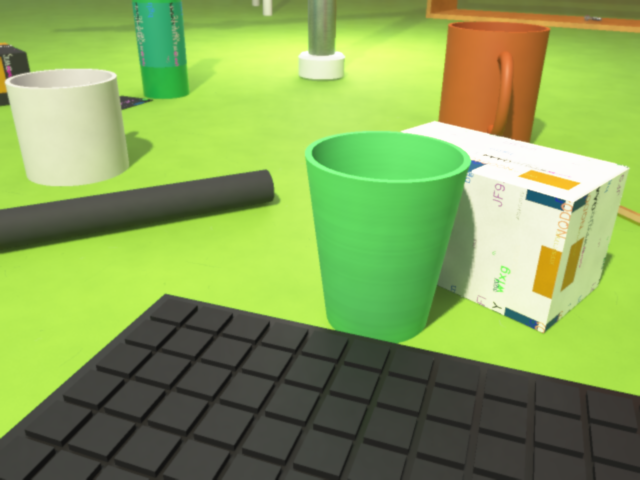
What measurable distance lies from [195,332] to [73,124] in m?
0.264

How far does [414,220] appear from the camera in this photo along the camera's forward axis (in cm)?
23.8

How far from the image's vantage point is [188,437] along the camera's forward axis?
20.4 centimetres

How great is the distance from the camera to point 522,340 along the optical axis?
0.921 feet

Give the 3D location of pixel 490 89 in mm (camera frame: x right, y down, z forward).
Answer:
(151, -133, 506)

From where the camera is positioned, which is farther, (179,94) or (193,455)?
(179,94)

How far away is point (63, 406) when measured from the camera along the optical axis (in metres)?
0.212

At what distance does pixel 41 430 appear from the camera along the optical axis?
0.202m

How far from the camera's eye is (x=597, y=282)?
32.4cm

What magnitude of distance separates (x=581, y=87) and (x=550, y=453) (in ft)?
2.523

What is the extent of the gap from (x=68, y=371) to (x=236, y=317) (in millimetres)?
78

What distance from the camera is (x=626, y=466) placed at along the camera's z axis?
0.630ft

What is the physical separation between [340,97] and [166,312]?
547 mm

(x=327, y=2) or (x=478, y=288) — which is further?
(x=327, y=2)

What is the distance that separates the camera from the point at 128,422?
0.206m

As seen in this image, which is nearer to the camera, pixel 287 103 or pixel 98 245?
pixel 98 245

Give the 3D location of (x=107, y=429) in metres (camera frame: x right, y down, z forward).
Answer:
(-0.075, 0.067, 0.202)
